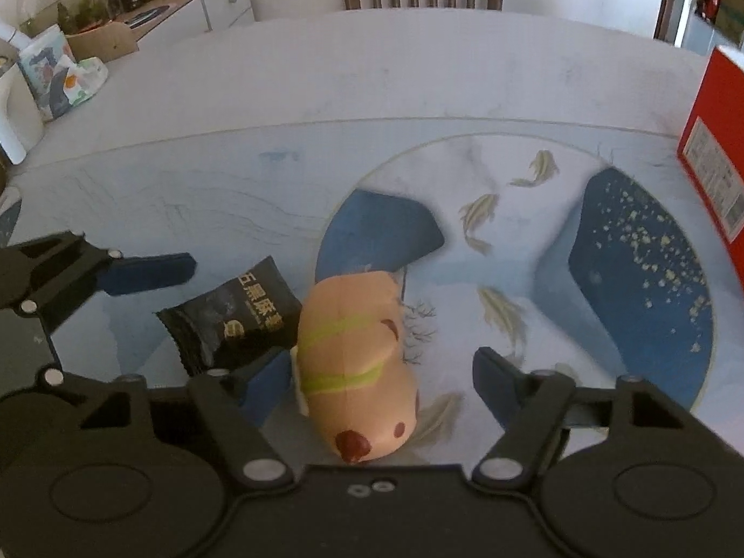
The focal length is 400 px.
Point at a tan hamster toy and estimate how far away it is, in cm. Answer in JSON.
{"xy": [355, 382], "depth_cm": 12.8}
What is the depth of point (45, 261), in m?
0.134
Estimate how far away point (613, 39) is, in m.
0.429
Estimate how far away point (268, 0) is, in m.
1.004
